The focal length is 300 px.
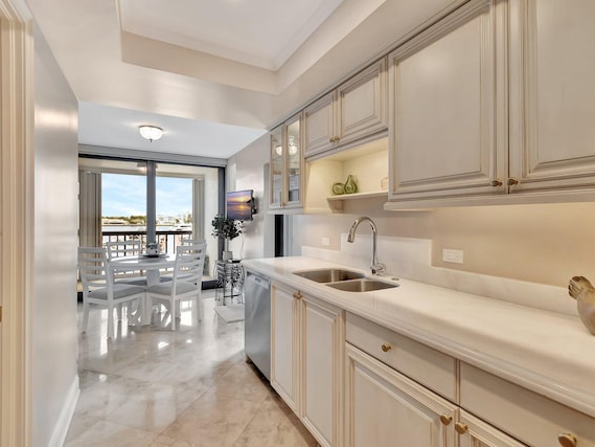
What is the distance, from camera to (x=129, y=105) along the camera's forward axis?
103 inches

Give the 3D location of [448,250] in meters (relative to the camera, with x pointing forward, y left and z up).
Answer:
(1.68, -0.84, -0.15)

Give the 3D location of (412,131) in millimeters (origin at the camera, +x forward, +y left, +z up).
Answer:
(1499, -571, 456)

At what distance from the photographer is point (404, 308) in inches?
51.0

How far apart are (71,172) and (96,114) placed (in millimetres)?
1788

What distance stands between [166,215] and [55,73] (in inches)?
159

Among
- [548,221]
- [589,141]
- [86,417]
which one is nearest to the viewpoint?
[589,141]

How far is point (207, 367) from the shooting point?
267cm

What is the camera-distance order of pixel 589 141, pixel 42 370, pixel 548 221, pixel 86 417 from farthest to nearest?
1. pixel 86 417
2. pixel 42 370
3. pixel 548 221
4. pixel 589 141

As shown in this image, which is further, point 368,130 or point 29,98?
point 368,130

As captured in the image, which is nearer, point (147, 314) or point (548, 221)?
point (548, 221)

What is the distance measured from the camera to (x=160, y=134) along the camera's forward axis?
3.95 meters

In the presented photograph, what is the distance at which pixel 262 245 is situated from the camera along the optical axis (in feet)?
14.9

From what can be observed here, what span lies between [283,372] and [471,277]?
4.30ft

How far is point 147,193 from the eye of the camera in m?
5.30

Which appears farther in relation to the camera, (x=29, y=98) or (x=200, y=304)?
(x=200, y=304)

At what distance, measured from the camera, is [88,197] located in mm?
5053

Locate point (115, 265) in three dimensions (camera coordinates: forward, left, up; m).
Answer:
(3.40, 2.01, -0.46)

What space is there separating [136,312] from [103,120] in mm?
2370

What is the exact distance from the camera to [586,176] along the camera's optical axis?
91 cm

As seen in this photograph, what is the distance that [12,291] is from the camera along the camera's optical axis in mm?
1255

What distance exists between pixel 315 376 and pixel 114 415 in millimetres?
1427

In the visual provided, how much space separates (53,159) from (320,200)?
1.71 m
